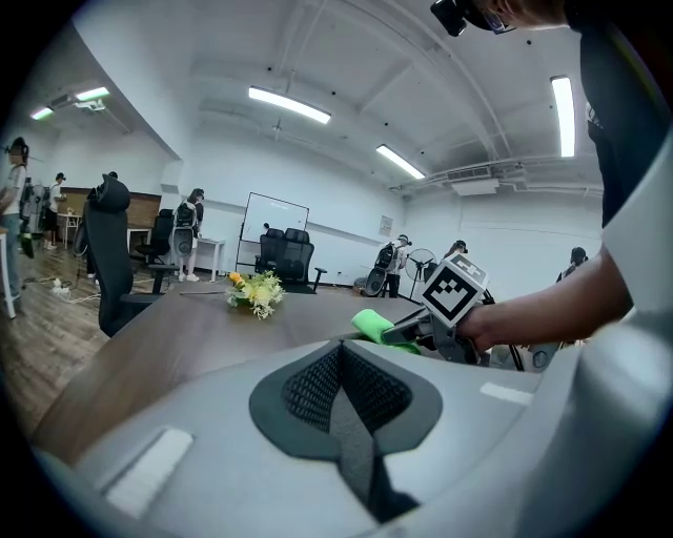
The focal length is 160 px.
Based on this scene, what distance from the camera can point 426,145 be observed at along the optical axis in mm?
2427

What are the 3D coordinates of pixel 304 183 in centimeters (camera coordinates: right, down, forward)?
(-75.8, -175.7, 316.8)

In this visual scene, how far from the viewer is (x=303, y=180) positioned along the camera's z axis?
10.315 feet

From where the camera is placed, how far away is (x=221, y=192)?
8.163ft

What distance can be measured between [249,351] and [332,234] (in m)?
3.565

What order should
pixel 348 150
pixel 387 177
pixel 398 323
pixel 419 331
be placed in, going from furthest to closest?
pixel 387 177 → pixel 348 150 → pixel 398 323 → pixel 419 331

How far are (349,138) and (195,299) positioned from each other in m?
3.589

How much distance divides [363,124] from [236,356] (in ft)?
11.348

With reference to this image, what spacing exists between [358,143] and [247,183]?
2.385 meters

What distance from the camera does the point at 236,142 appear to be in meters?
2.357

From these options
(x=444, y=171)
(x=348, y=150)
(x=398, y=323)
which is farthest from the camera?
(x=348, y=150)

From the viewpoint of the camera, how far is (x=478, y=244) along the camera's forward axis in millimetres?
2673

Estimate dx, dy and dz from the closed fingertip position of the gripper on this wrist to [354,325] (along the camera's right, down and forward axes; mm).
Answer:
(24, 72, 203)

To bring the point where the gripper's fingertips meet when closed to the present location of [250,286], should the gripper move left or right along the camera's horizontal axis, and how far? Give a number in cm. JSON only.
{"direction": "left", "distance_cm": 28.8}

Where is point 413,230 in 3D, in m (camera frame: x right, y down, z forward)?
(2.109, -0.963, 4.217)

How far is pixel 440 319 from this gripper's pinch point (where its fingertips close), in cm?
14.3

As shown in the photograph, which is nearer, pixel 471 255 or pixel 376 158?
pixel 471 255

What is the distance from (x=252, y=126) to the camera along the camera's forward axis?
2314mm

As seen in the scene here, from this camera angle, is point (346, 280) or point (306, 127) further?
point (346, 280)

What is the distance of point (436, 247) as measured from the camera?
3537mm

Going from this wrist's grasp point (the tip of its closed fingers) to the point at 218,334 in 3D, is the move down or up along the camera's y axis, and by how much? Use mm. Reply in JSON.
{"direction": "down", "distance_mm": 102}

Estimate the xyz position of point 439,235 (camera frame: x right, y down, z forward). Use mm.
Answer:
(2458, -707, 3519)

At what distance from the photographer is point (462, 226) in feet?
9.935

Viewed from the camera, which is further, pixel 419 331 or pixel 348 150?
pixel 348 150

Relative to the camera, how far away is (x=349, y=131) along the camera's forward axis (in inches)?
99.83

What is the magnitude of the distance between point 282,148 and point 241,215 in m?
1.657

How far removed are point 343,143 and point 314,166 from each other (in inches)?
31.31
